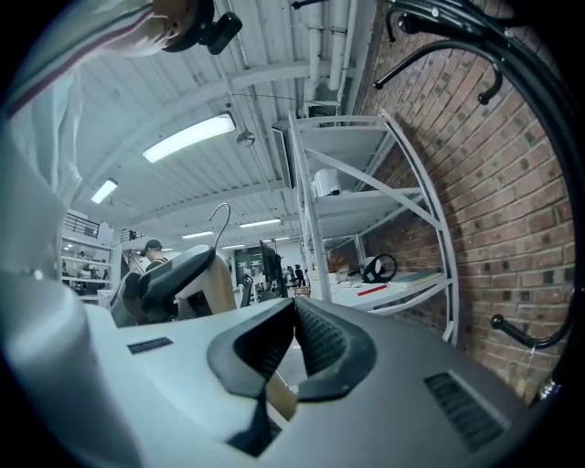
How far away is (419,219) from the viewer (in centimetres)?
67.3

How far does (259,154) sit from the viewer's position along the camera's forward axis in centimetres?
200.4

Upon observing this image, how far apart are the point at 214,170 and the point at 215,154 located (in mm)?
404

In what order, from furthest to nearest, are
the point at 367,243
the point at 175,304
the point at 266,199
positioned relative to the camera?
the point at 266,199, the point at 367,243, the point at 175,304

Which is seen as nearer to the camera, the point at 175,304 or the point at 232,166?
the point at 175,304

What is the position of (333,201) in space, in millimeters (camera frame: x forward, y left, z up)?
(560, -165, 129)

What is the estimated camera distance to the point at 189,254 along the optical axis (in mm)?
143

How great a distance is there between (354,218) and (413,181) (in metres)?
0.445

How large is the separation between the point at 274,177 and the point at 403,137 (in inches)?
94.71

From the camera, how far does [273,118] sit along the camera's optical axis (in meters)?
1.429

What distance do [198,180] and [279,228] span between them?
99.52 inches

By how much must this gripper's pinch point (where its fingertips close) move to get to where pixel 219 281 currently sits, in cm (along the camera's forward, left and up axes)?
(4.0, 8.0, -0.4)

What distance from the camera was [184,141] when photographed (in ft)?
3.559

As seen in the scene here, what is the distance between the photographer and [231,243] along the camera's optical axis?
4.194m

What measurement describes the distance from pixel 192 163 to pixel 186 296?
2541 millimetres

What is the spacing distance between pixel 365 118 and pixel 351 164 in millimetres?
395

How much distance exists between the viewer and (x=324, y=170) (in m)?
0.767

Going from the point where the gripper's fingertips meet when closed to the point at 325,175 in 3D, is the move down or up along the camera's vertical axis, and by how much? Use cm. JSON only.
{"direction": "up", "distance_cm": 37.7}

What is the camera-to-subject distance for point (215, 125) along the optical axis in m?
1.033

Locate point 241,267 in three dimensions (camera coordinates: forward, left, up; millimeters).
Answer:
(4393, 1739, -1178)

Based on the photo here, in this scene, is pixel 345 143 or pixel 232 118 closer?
pixel 345 143

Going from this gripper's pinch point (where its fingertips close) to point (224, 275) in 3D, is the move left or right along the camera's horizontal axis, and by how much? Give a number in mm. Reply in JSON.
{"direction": "left", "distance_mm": 74}

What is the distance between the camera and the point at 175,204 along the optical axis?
9.184 feet

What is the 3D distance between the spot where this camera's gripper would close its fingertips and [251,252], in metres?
4.634

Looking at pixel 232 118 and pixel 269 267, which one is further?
pixel 269 267

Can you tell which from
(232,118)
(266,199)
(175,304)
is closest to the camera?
(175,304)

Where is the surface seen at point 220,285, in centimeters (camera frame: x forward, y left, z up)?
(14.5, 8.5, -6.3)
